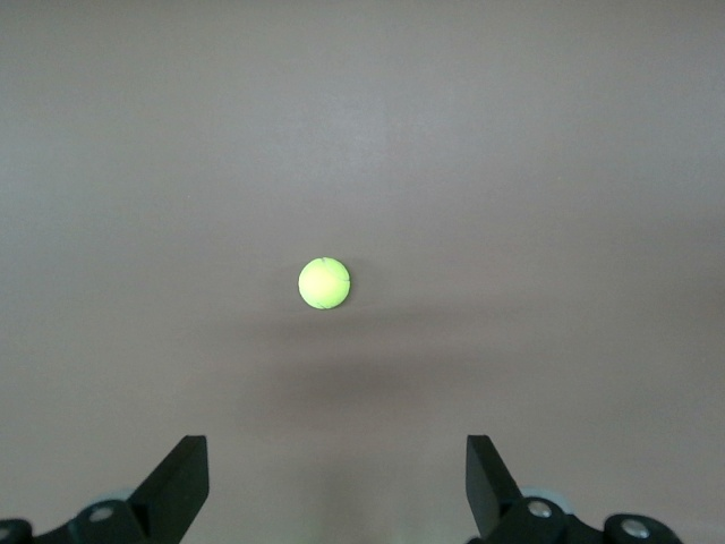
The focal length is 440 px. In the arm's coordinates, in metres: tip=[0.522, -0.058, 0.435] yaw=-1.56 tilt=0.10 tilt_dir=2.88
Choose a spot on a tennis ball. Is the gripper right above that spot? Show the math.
Tennis ball: at (323, 278)
Spot straight below the gripper: (367, 263)
Gap right in the image ≈ -0.054 m
Gap up in the image ≈ -0.010 m
Image right, in the arm's axes = (cos(yaw), sin(yaw)) = (cos(-1.56), sin(-1.56)) = (0.011, -1.000)
Image up, in the arm's axes = (-sin(yaw), cos(yaw)) = (1.000, 0.011)
Move = gap right × image right + gap up × image up = -0.054 × (0.011, -1.000) + (-0.010) × (1.000, 0.011) = (-0.011, 0.054) m
New position = tip + move = (0.522, -0.058) + (-0.011, 0.054) = (0.511, -0.004) m
Length of the move = √((-0.011)² + 0.054²) = 0.055 m
Lined up (within 0.02 m)? 0.055 ≥ 0.02, so no
